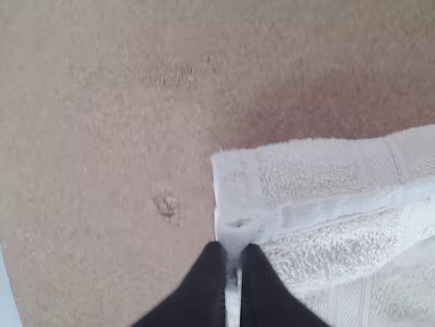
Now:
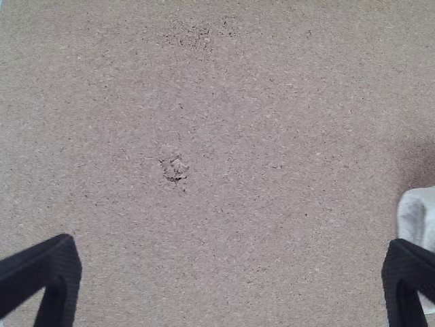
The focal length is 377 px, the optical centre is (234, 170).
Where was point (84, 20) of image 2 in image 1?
[70, 64]
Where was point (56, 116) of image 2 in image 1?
[56, 160]
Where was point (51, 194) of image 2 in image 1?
[60, 228]
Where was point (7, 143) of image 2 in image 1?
[16, 183]
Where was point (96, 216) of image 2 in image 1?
[102, 247]
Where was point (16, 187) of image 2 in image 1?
[29, 222]
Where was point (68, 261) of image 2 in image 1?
on the gripper
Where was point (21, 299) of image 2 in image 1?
on the gripper
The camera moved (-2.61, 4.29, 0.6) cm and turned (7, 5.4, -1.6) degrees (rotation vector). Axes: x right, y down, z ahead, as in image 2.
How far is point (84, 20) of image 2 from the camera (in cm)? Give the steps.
Match in image 1: (70, 64)
Lens distortion: too large to triangulate
Depth ≈ 17.8 cm
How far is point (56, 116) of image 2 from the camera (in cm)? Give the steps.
Match in image 1: (56, 160)
Lens distortion: too large to triangulate
Depth ≈ 17.9 cm
